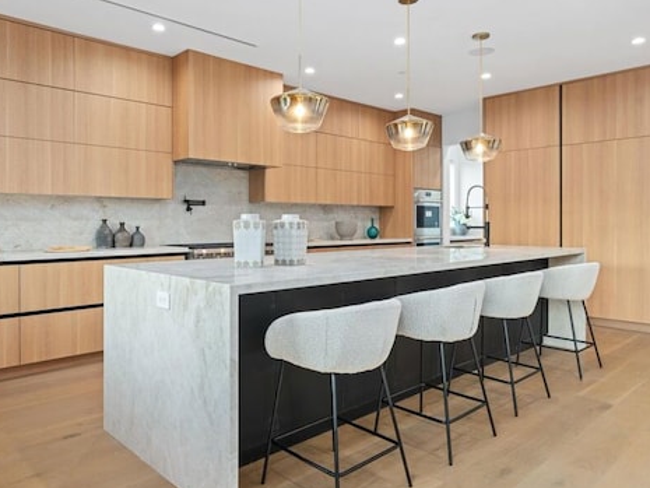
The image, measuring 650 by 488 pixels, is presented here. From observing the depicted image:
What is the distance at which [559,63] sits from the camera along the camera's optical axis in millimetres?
5128

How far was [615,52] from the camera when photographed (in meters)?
4.81

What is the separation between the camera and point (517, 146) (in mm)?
6228

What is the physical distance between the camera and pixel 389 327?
2.05 meters

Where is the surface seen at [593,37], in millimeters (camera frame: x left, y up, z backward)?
(-2319, 1798, -4406)

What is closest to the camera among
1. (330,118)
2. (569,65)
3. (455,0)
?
(455,0)

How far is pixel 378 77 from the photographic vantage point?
5.56m

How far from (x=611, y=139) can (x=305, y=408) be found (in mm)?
4720

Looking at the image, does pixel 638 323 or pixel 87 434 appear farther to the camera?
pixel 638 323

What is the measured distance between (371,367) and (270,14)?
115 inches

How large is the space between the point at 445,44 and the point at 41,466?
4341 millimetres

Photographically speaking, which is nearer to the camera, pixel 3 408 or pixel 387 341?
pixel 387 341

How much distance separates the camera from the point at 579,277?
12.5 ft

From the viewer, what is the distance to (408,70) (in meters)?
5.02

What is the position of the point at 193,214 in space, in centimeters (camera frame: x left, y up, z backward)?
(141, 32, -526)

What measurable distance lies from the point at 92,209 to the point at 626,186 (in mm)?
5404

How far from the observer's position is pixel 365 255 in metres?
3.42

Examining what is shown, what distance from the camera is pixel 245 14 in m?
3.76

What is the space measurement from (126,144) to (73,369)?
6.47 feet

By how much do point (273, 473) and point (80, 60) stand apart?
366 centimetres

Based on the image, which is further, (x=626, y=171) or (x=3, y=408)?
(x=626, y=171)

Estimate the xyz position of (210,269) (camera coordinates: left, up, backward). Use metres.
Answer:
(0.55, -0.12, -2.34)

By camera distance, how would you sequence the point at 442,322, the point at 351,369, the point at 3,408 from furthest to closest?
the point at 3,408 > the point at 442,322 > the point at 351,369
